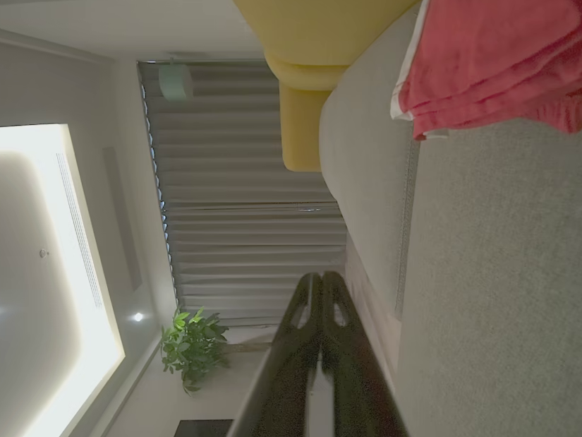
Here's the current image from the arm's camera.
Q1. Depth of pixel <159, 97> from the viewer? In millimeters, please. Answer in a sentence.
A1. The estimated depth of pixel <159, 97> from the camera is 3694 millimeters.

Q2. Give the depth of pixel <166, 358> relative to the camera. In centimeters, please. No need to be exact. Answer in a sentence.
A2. In this image, the depth of pixel <166, 358> is roughly 349 centimeters.

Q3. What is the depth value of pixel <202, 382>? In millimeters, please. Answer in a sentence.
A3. Pixel <202, 382> has a depth from the camera of 3418 millimeters.

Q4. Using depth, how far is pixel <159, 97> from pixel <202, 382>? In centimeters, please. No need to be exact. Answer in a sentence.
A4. Pixel <159, 97> and pixel <202, 382> sit about 289 centimeters from each other.

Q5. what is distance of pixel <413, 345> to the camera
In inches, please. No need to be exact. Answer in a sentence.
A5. Pixel <413, 345> lies at roughly 14 inches from the camera.

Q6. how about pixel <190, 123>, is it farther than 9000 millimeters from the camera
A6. no

